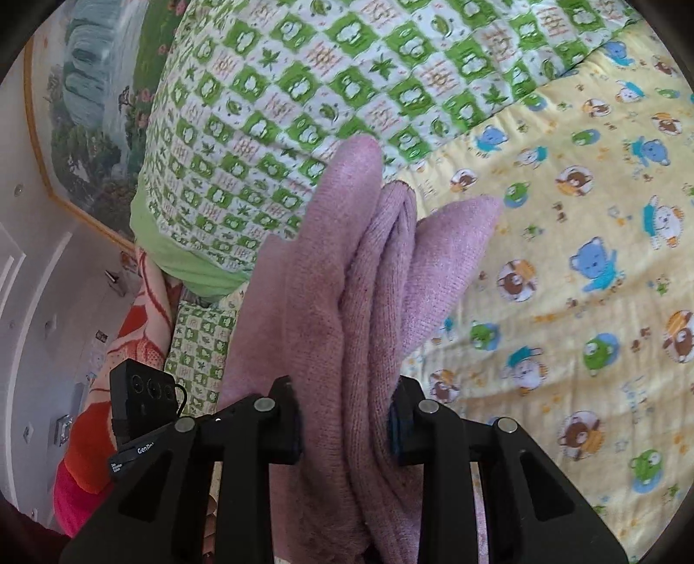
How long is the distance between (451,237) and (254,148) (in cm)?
28.9

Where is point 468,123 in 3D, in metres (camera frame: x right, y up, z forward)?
(0.132, 0.174, 0.223)

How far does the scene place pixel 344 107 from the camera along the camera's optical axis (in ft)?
0.778

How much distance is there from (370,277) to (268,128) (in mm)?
271

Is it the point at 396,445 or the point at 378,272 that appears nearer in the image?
the point at 396,445

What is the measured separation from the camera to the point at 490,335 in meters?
0.169

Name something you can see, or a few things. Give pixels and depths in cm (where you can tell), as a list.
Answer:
- framed landscape painting (86, 108)
- bulky green-and-white checked quilt (304, 108): 24.2 cm
- yellow cartoon-print sheet (563, 269): 12.7 cm

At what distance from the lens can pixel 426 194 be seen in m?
0.257

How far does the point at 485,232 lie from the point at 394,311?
0.060m

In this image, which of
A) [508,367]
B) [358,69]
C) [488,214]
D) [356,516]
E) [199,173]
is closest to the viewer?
[356,516]

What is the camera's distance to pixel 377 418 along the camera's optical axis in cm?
7.8

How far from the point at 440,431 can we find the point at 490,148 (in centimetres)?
24.7

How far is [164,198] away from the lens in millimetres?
402

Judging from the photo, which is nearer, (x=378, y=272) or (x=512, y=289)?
(x=378, y=272)

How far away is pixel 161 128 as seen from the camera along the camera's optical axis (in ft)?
0.957

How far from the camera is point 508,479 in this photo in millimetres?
45

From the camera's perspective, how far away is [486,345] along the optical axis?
171 millimetres

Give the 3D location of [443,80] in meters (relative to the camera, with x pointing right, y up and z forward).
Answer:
(0.096, 0.200, 0.189)
